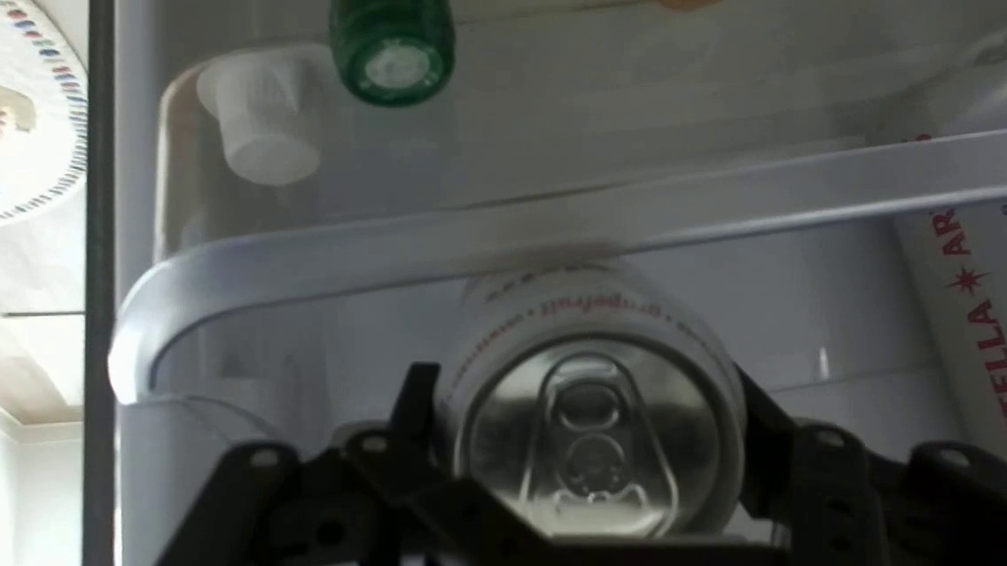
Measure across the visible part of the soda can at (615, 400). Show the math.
Actual span ~ 6.3 cm
Edges: (436, 404), (743, 398)
Span in the image = sqrt((743 - 436)**2 + (404 - 398)**2) = 307 px
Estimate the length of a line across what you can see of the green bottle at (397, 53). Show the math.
Actual span ~ 3.3 cm
Edges: (332, 53), (454, 53)
Span in the image = 454 - 332 = 122 px
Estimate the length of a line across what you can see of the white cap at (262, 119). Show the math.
Actual span ~ 3.1 cm
Edges: (220, 123), (317, 116)
Span in the image = sqrt((317 - 220)**2 + (123 - 116)**2) = 97 px
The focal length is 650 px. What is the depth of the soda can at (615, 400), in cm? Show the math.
Distance from the camera = focal length * actual span / span in the image = 650 * 6.3 / 307 = 13.3 cm
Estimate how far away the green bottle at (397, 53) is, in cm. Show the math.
Distance from the camera = focal length * actual span / span in the image = 650 * 3.3 / 122 = 17.6 cm
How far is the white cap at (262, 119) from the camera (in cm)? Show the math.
Distance from the camera = focal length * actual span / span in the image = 650 * 3.1 / 97 = 20.8 cm
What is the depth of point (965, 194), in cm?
17.3
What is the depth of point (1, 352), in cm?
280.1
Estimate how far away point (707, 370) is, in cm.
13.1
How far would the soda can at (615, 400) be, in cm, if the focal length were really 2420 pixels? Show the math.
Distance from the camera = focal length * actual span / span in the image = 2420 * 6.3 / 307 = 49.7 cm
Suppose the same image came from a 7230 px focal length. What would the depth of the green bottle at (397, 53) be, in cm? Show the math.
Distance from the camera = focal length * actual span / span in the image = 7230 * 3.3 / 122 = 195.6 cm
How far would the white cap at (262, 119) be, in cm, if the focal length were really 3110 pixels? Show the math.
Distance from the camera = focal length * actual span / span in the image = 3110 * 3.1 / 97 = 99.4 cm
